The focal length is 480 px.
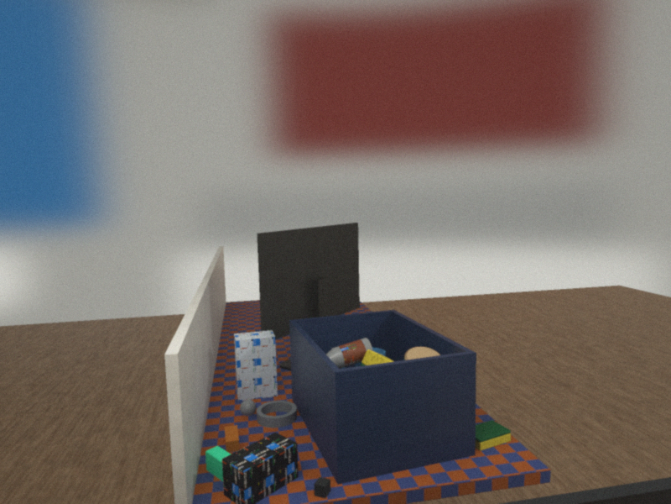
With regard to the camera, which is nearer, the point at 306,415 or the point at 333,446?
the point at 333,446

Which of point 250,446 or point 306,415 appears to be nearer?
point 250,446

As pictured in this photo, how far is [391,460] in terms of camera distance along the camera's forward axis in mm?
934

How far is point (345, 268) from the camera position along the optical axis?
167.0 cm

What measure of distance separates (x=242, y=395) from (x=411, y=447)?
525 mm

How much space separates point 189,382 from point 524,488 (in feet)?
5.875

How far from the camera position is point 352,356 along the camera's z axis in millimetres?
1081

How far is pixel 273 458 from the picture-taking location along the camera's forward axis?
877mm

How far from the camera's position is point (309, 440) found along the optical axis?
107.0 cm

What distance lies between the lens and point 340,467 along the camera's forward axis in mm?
902

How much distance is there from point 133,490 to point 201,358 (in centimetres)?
139.6

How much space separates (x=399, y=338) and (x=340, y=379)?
438 millimetres

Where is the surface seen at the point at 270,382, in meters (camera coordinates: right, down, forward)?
(-0.177, 0.355, 1.302)

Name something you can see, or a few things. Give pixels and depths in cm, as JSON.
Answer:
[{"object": "box", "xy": [260, 469], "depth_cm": 85.6}, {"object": "block", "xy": [322, 487], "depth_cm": 86.3}, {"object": "monitor", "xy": [307, 275], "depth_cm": 149.9}, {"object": "bottle", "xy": [350, 353], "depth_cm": 108.1}]

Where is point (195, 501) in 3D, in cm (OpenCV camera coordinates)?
(-25.4, 45.0, 86.3)

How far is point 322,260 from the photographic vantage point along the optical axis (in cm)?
156.0

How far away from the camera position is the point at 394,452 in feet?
3.065

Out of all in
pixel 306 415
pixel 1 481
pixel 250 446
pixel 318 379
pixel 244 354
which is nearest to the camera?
pixel 250 446
